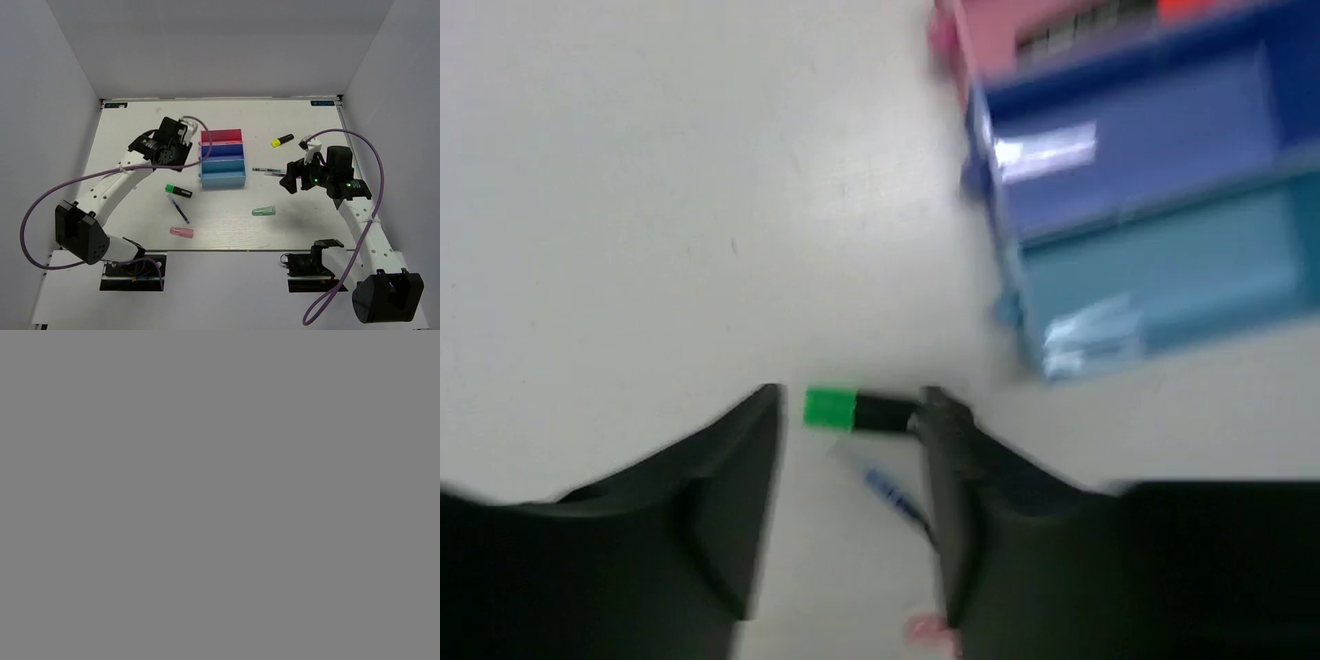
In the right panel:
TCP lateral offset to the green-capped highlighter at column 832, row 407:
Left: 0.7 in.
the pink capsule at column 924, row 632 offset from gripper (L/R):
Right: 1.7 in.
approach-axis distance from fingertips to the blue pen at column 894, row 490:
2.5 in.
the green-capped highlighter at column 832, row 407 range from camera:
13.3 in.
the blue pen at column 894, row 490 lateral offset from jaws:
Right: 0.8 in.
